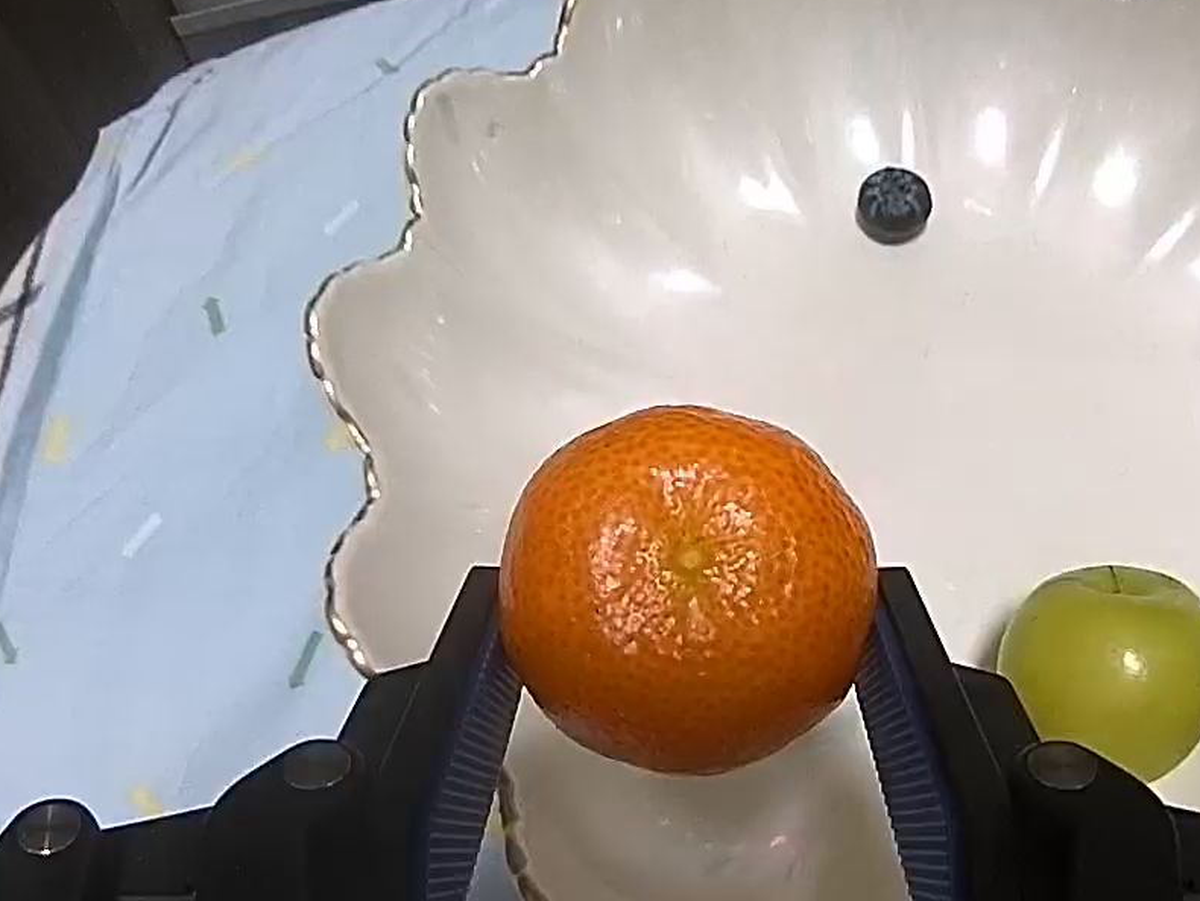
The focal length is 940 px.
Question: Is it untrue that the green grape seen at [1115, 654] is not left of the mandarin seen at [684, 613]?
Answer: no

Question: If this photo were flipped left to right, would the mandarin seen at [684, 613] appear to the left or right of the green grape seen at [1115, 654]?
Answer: right

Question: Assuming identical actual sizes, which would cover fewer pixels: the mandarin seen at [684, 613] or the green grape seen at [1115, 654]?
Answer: the green grape

